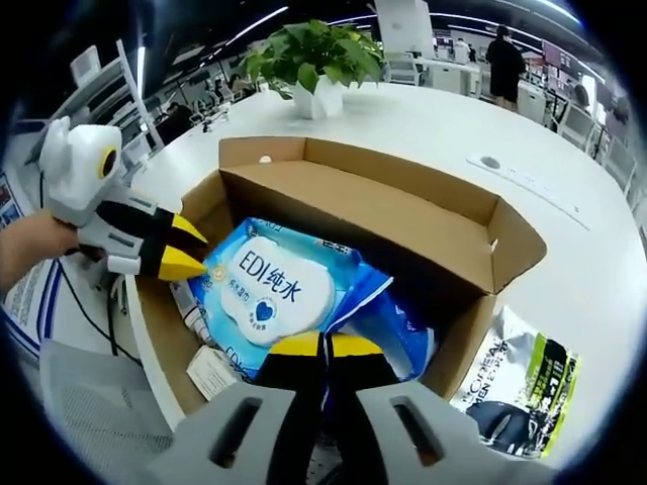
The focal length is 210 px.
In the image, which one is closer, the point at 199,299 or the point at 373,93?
the point at 199,299

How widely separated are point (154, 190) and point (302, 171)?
24.18 inches

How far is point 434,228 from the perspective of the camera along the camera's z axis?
0.148 meters

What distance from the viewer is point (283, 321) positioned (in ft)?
0.435

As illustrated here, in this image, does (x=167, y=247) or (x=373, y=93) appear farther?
(x=373, y=93)

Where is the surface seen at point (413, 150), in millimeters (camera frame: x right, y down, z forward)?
(161, -160, 336)

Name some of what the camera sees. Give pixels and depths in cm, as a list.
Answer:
- box [404, 217]: 15.7 cm

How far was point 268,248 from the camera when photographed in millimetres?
182

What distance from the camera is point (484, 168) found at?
27.2 centimetres

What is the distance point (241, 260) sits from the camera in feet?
0.619

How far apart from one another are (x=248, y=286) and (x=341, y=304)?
86 millimetres

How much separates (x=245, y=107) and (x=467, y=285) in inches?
52.15

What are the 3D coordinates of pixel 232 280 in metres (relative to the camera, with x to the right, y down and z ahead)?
(-0.085, 0.038, 0.180)

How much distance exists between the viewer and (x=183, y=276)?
158 millimetres

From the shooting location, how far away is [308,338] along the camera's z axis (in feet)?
0.321

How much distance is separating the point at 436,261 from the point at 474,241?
7.4 centimetres

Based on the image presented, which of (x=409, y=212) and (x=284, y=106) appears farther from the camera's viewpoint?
(x=284, y=106)

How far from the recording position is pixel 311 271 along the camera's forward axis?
146 millimetres
